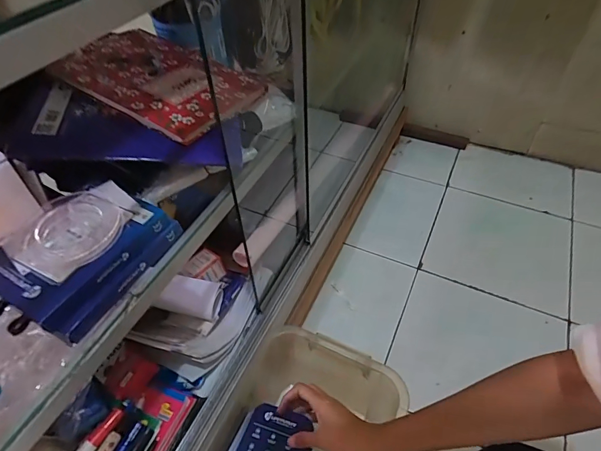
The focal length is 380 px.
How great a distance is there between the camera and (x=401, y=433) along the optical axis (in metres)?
0.405

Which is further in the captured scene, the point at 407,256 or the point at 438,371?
the point at 407,256

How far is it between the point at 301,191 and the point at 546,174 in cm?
87.6

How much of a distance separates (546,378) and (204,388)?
1.387ft

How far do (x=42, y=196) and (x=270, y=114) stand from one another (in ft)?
0.897

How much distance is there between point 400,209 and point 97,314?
820 mm

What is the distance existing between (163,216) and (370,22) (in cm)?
61.7

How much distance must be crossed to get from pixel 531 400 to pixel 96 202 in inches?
17.44

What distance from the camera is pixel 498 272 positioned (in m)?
0.866

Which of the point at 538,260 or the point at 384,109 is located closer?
the point at 538,260

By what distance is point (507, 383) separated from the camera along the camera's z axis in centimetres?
36.7

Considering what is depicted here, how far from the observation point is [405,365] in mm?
714

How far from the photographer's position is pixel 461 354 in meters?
0.731

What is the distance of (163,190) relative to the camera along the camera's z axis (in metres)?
0.403

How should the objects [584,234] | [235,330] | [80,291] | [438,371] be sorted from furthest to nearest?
[584,234] > [438,371] > [235,330] > [80,291]

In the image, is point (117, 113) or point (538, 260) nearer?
point (117, 113)

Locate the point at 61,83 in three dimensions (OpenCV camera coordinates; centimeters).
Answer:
(-25.9, -15.4, 41.1)

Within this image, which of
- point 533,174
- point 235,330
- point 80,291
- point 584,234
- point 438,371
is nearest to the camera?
point 80,291

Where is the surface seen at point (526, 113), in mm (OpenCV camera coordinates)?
(660, -329, 1116)

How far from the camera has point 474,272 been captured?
2.849ft

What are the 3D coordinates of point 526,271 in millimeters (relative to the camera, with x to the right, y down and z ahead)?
(512, 106, 868)

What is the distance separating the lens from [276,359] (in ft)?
2.170

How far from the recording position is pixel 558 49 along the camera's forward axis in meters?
1.024
